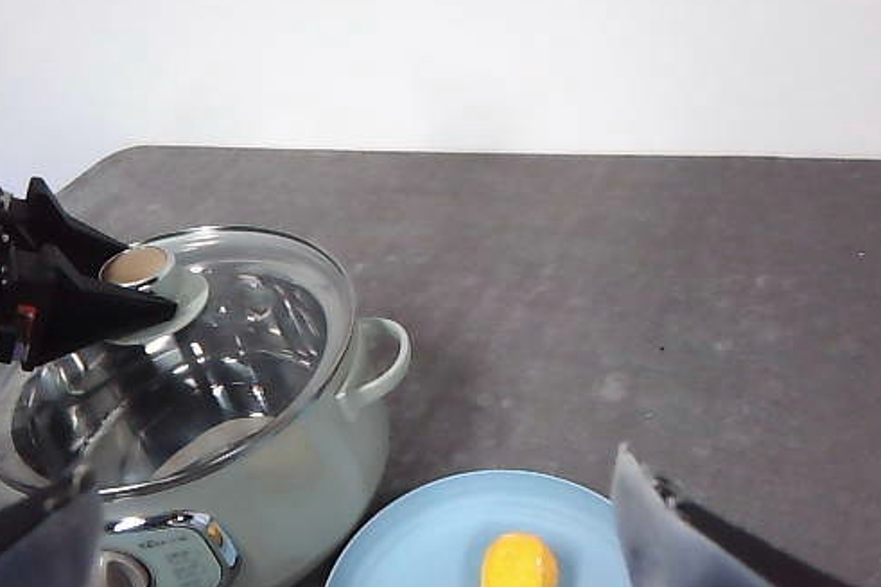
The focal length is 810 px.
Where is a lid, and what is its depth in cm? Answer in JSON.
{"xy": [146, 408], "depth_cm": 57.3}
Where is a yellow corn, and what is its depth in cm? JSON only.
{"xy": [521, 569], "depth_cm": 43.3}
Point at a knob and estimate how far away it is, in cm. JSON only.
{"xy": [122, 577], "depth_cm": 42.3}
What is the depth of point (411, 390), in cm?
61.6
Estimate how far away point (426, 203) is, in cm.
81.8
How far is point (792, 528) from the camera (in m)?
0.46
